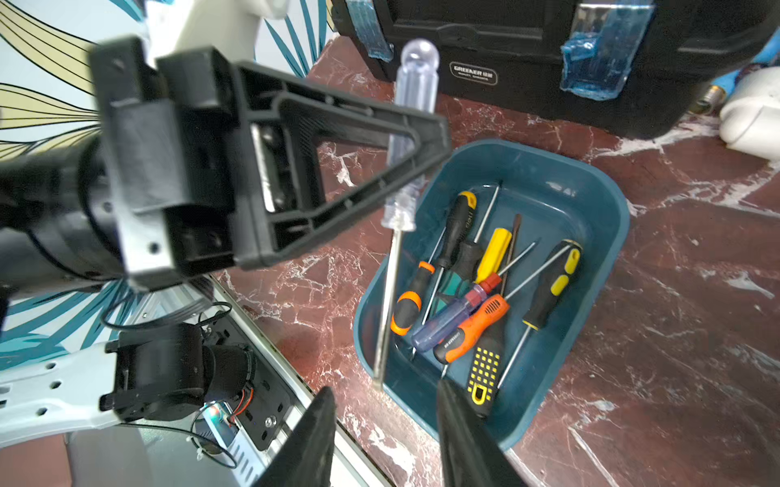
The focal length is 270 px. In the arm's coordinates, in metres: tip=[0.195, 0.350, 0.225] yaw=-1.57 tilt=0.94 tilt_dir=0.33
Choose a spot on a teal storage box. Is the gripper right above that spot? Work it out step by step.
Teal storage box: pixel (567, 198)
Spot straight below the gripper: (465, 378)
Error right in the image ≈ 0.114 m
Error up in the image ≈ 0.151 m
Image right, in the arm's axes = (cos(yaw), sin(yaw)) = (cos(-1.57), sin(-1.57)) = (0.001, -1.000)
Image up, in the arm's axes = (-sin(yaw), cos(yaw)) = (1.000, 0.001)
Move = error right * image right + error up * image up = 0.114 * (0.001, -1.000) + 0.151 * (1.000, 0.001) = (0.151, -0.114) m
Target = tip + move = (0.195, 0.350) + (0.151, -0.114) = (0.346, 0.236) m
Length of the move = sqrt(0.151^2 + (-0.114)^2) = 0.189 m
Lined up (within 0.02 m)? 0.189 >= 0.02, so no
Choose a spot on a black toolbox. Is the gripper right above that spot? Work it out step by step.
Black toolbox: pixel (502, 39)
Spot straight below the gripper: (465, 378)
Error right in the image ≈ 0.075 m
Error up in the image ≈ 0.268 m
Image right, in the arm's axes = (cos(yaw), sin(yaw)) = (cos(-1.57), sin(-1.57)) = (0.001, -1.000)
Image up, in the arm's axes = (-sin(yaw), cos(yaw)) = (1.000, 0.001)
Move = error right * image right + error up * image up = 0.075 * (0.001, -1.000) + 0.268 * (1.000, 0.001) = (0.268, -0.075) m
Target = tip + move = (0.195, 0.350) + (0.268, -0.075) = (0.463, 0.275) m
Length of the move = sqrt(0.268^2 + (-0.075)^2) = 0.278 m
Lined up (within 0.02 m)? 0.278 >= 0.02, so no
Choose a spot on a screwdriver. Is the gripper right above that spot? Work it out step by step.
Screwdriver: pixel (445, 322)
Spot straight below the gripper: (465, 378)
Error right in the image ≈ -0.011 m
Error up in the image ≈ 0.045 m
Image right, in the arm's axes = (cos(yaw), sin(yaw)) = (cos(-1.57), sin(-1.57)) = (0.001, -1.000)
Image up, in the arm's axes = (-sin(yaw), cos(yaw)) = (1.000, 0.001)
Move = error right * image right + error up * image up = -0.011 * (0.001, -1.000) + 0.045 * (1.000, 0.001) = (0.045, 0.011) m
Target = tip + move = (0.195, 0.350) + (0.045, 0.011) = (0.240, 0.361) m
Length of the move = sqrt(0.045^2 + 0.011^2) = 0.046 m
Lined up (within 0.02 m)? 0.046 >= 0.02, so no
